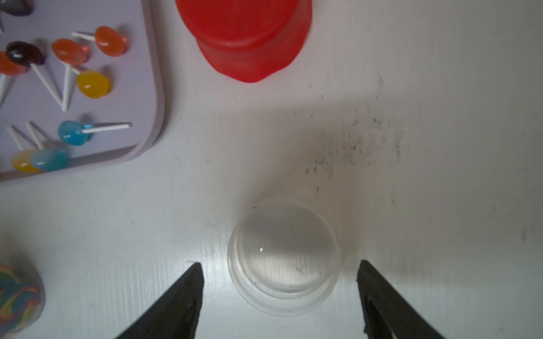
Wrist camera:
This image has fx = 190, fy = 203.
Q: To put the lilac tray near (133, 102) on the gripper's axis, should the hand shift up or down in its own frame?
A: Go up.
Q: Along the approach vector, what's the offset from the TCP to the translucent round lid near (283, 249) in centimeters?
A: 2.4 cm from the fingertips.
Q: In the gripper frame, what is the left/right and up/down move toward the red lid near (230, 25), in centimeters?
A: It's 2.3 cm left and 10.3 cm up in the gripper's frame.
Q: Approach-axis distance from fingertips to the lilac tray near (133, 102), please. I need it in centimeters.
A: That'd be 6.7 cm.
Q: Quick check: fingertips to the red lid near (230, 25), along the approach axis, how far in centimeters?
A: I'd say 4.7 cm.
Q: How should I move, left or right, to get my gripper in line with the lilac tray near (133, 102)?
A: It's left for the lilac tray near (133, 102).
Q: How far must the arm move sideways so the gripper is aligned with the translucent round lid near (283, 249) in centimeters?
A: 0.4 cm right, approximately.
